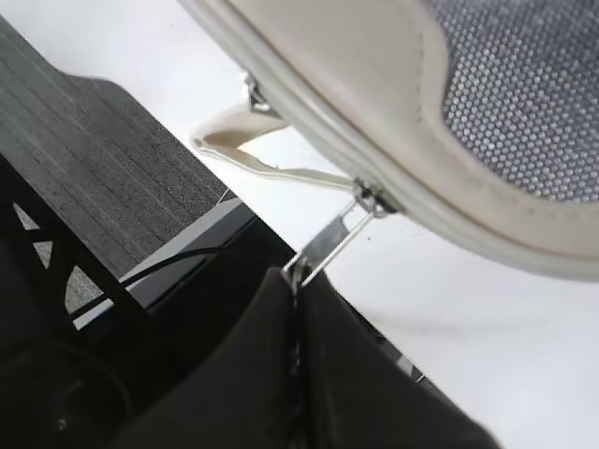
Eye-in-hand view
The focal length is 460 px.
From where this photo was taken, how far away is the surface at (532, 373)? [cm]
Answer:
22cm
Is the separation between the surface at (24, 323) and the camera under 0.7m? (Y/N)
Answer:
Y
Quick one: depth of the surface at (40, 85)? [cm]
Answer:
115cm
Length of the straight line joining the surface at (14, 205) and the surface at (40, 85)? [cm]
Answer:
96cm
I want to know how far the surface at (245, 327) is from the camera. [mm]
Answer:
88mm
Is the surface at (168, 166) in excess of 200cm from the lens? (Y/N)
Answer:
N
